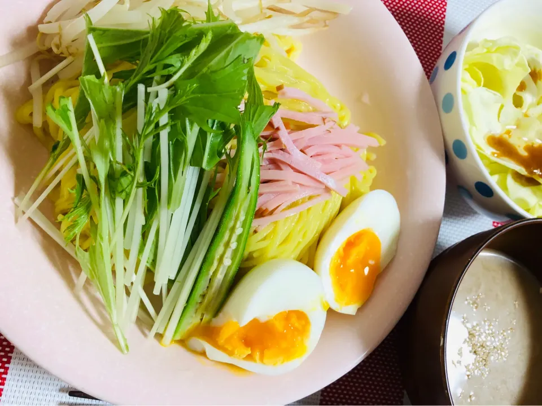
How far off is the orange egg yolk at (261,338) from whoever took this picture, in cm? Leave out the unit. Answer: 22.5
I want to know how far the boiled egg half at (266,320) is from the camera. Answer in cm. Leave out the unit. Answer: 22.6
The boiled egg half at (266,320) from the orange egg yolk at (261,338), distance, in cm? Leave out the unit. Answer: 0.7
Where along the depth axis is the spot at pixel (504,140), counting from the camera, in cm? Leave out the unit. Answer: 26.5
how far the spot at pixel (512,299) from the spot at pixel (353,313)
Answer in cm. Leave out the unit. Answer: 7.4
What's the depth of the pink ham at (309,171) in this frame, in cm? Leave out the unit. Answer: 23.8
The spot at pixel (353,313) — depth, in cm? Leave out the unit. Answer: 24.4
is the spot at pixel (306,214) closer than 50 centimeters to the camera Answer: yes
